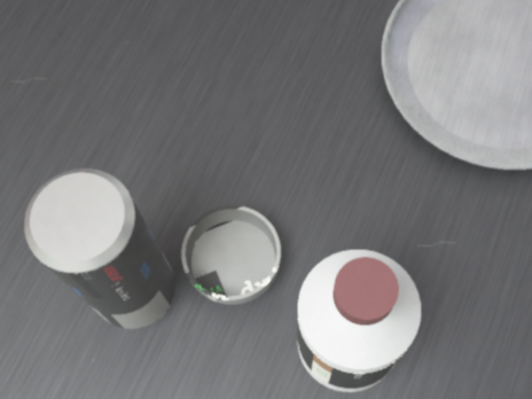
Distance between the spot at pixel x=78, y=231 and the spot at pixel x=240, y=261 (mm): 149
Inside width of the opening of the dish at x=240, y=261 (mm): 57
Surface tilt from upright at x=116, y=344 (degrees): 90
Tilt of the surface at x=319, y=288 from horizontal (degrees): 54
